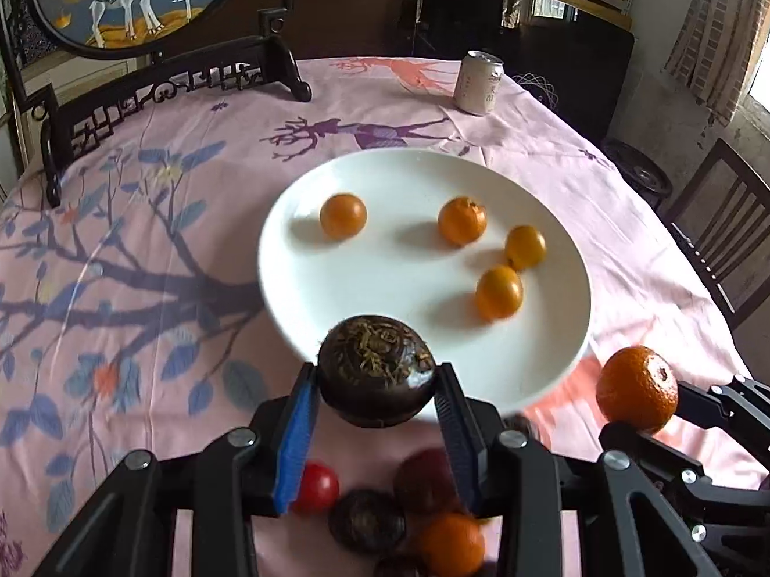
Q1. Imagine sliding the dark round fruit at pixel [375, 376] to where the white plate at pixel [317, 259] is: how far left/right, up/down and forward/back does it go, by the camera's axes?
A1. Left: 45 mm, then up: 45 mm, then forward: 165 mm.

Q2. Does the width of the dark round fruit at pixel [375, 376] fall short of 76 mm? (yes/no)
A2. Yes.

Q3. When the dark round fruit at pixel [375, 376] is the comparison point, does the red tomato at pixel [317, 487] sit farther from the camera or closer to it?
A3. Farther.

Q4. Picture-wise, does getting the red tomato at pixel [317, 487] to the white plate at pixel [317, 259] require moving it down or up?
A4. Up.

